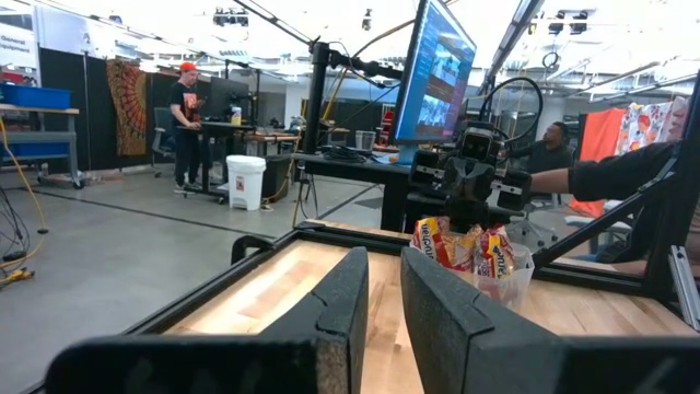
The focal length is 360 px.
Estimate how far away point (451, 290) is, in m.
0.076
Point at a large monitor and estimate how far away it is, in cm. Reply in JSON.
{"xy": [440, 68], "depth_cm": 114.5}
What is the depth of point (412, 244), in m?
0.612
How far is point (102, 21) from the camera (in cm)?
475.5
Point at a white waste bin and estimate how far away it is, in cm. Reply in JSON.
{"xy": [246, 181], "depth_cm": 405.6}
